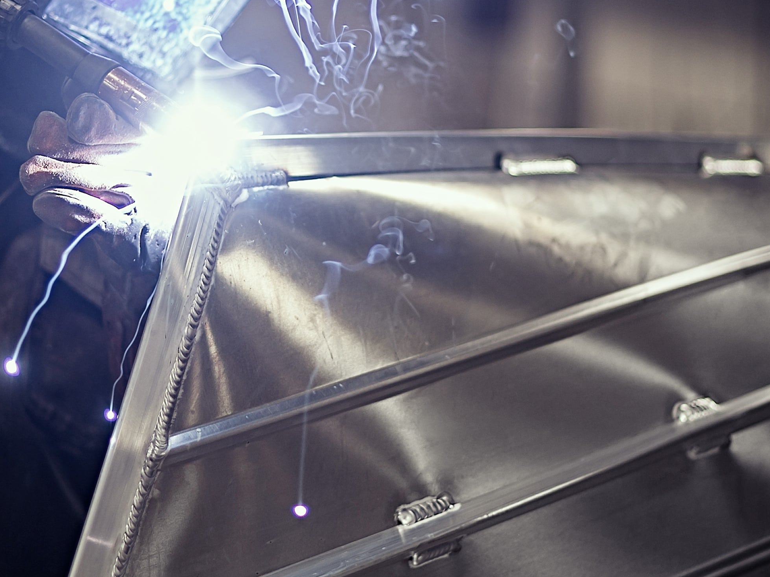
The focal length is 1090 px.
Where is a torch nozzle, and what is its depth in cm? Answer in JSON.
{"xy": [94, 74], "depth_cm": 71.6}
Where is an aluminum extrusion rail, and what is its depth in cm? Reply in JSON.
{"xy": [626, 457], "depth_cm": 70.0}
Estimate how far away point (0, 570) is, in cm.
81.6
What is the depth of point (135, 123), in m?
0.701
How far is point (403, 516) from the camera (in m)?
0.631
